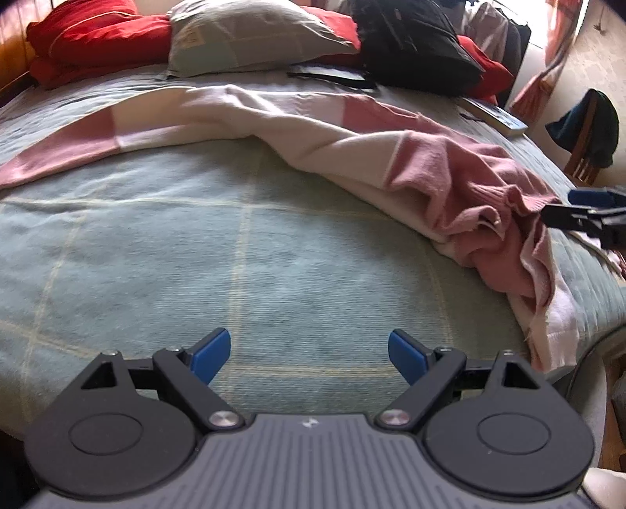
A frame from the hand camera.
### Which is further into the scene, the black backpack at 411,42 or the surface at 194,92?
the black backpack at 411,42

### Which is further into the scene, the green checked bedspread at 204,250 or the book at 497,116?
the book

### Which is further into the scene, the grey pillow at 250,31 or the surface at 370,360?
the grey pillow at 250,31

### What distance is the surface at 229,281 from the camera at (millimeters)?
199 millimeters

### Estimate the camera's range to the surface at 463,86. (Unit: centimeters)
63.2 centimeters

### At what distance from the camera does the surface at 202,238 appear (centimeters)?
21.8 centimeters

